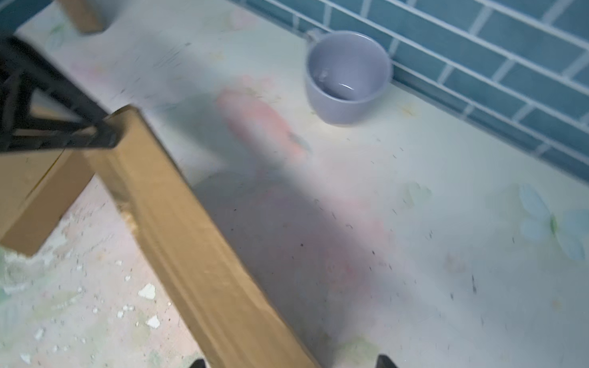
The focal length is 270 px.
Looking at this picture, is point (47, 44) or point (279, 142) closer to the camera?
point (279, 142)

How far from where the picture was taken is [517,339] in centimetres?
32.0

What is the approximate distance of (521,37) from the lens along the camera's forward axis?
14.83 inches

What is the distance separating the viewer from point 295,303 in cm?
32.5

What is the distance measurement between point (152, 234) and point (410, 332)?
0.307 metres

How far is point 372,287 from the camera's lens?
13.31 inches

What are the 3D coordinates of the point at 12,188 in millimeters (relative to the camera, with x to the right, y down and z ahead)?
(-339, 5, 318)

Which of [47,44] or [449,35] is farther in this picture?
[47,44]

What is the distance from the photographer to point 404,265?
35.3cm

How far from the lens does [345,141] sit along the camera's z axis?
1.415ft

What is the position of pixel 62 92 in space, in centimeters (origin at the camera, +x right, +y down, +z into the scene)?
(-15.8, -5.8, 18.8)

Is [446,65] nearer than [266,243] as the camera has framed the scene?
No

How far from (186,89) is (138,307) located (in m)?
0.322

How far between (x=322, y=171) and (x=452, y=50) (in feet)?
0.845

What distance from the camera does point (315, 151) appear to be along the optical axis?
42.2 cm

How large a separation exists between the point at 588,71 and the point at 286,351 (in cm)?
47.7

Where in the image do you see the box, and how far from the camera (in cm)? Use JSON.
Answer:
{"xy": [196, 248], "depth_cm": 18.4}

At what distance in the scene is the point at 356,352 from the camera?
0.304 m
